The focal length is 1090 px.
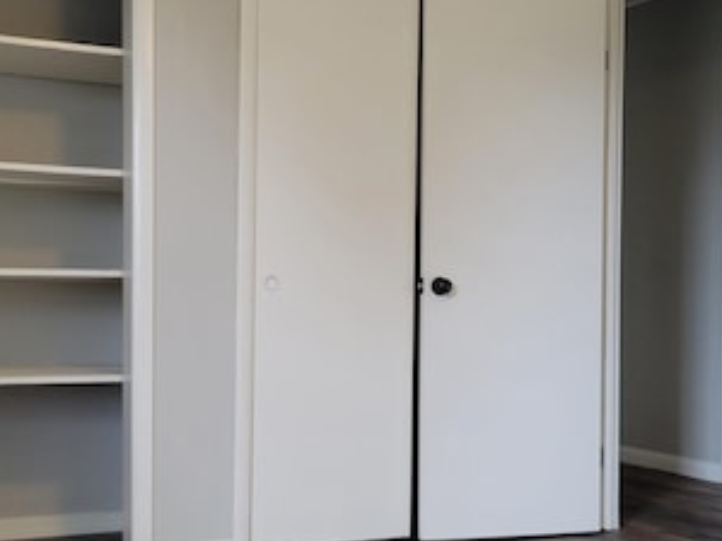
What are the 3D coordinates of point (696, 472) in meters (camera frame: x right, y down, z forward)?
(1.70, 1.02, 5.48)

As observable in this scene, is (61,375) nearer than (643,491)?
Yes

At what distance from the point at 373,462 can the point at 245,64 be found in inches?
56.5

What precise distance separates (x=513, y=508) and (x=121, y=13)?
229cm

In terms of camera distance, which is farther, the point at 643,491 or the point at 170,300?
the point at 643,491

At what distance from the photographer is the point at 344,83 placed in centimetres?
382

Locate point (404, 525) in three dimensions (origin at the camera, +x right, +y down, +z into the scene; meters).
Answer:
(0.16, 0.92, 3.88)

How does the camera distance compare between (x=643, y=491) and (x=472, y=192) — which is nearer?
(x=472, y=192)

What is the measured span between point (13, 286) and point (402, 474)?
5.14 feet

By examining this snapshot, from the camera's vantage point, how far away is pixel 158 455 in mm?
3501

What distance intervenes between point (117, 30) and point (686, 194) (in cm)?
305

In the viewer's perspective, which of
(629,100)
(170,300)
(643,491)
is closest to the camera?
(170,300)

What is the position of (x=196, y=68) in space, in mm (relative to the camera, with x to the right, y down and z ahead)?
(-533, -651, 3605)

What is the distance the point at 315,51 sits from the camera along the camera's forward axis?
3782mm

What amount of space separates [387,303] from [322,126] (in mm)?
653

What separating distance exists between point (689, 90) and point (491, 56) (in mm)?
2089

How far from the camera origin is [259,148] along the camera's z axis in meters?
3.69

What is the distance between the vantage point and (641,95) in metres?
5.94

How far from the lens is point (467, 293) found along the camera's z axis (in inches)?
155

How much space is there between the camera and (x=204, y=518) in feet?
11.7

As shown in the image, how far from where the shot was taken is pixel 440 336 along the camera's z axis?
391cm

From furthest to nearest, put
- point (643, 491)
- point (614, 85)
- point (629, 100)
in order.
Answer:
1. point (629, 100)
2. point (643, 491)
3. point (614, 85)

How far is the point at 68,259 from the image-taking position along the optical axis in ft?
13.3
